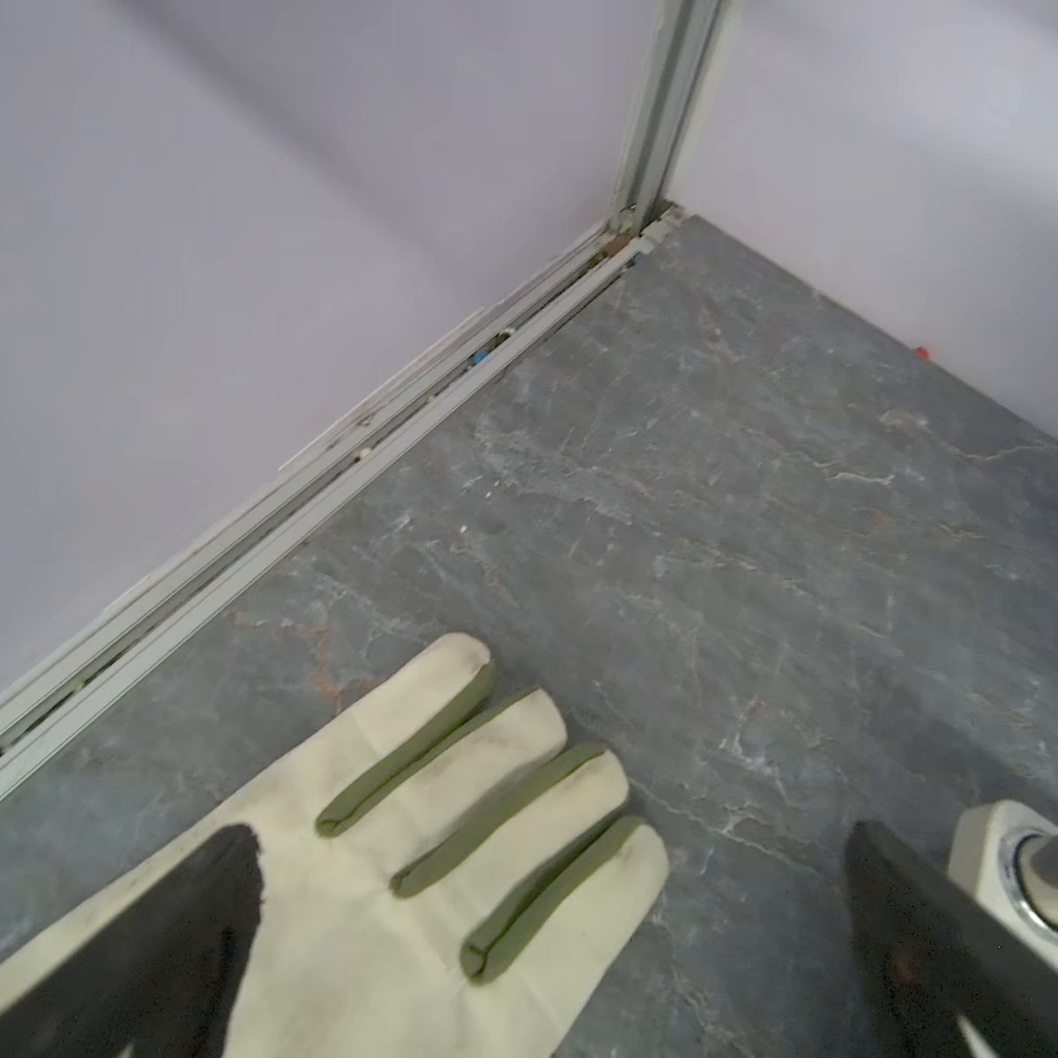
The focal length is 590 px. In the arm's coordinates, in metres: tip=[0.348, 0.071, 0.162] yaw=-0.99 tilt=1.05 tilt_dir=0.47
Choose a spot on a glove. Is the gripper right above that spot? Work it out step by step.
Glove: at (418, 870)
Where the gripper would land: (468, 899)
Gap right in the image ~ -0.019 m
Gap up in the image ~ 0.008 m
Image right, in the arm's axes = (cos(yaw), sin(yaw)) = (cos(-0.99), sin(-0.99)) = (0.549, -0.836)
Image up, in the arm's axes = (-sin(yaw), cos(yaw)) = (0.836, 0.549)
Move = gap right * image right + gap up * image up = -0.019 * (0.549, -0.836) + 0.008 * (0.836, 0.549) = (-0.004, 0.020) m
Target = tip + move = (0.348, 0.071) + (-0.004, 0.020) = (0.344, 0.091) m
Distance to move = sqrt((-0.004)**2 + 0.020**2) = 0.02040 m
Lined up (within 0.02 m)? 0.02040 >= 0.02, so no
